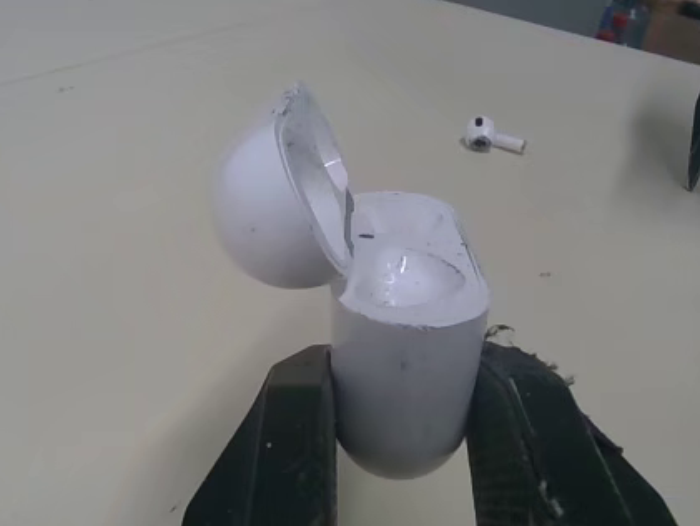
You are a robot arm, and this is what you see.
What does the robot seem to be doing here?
Handling an earbud case

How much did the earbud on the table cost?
Can't tell from the photo

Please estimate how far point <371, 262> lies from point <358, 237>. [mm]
Approx. 6 mm.

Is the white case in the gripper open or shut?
It's open

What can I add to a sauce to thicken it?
A cornstarch slurry

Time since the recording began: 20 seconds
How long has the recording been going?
20 seconds

